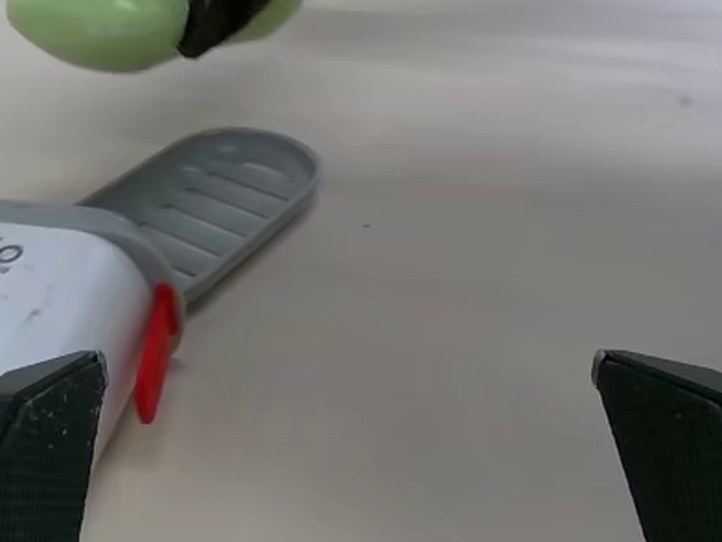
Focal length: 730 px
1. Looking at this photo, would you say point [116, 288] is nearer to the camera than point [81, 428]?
no
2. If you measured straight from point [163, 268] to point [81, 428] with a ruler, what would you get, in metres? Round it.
~0.06 meters
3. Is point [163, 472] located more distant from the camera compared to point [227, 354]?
no
